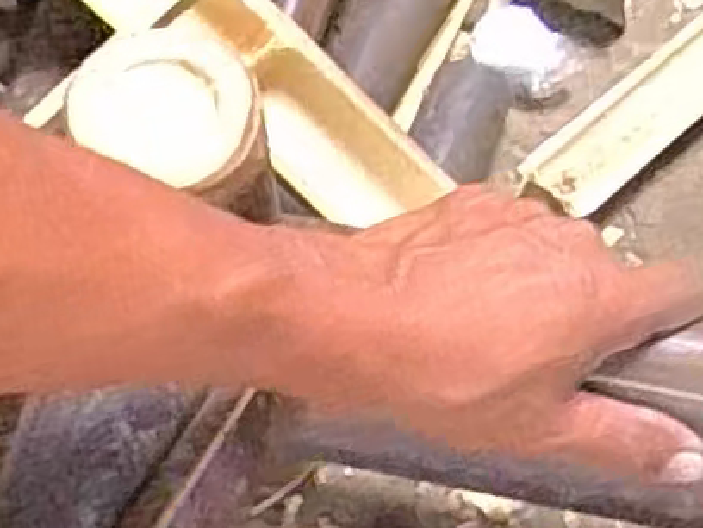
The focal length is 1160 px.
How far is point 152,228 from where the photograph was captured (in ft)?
1.06

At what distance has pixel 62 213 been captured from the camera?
29.9cm

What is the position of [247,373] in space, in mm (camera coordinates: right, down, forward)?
(-32, 34, 358)

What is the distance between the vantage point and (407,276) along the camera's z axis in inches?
14.93

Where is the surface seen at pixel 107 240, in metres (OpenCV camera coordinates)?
(-0.064, -0.006, 0.308)

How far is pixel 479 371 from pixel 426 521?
458 mm

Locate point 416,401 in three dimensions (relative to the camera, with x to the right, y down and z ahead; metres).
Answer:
(0.021, 0.045, 0.379)

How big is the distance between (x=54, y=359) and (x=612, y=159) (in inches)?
26.31

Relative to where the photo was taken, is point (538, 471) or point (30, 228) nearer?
point (30, 228)

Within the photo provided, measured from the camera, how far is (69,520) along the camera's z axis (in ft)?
1.30

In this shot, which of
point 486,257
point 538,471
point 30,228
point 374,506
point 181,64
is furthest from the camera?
point 374,506

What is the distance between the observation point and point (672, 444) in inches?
15.94

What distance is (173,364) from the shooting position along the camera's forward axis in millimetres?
339

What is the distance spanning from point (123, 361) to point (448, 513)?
0.52 meters

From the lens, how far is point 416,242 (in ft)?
1.29

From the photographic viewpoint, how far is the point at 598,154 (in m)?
0.91

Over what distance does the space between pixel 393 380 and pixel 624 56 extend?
2.139 ft

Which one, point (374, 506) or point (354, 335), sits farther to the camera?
point (374, 506)

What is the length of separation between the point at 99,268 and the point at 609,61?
2.345 feet

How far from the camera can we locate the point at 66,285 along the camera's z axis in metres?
0.30

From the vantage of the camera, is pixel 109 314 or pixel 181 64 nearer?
pixel 109 314

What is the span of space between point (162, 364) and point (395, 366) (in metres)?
0.08

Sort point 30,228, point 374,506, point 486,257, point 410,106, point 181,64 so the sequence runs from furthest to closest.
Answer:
point 410,106 > point 374,506 > point 181,64 > point 486,257 > point 30,228
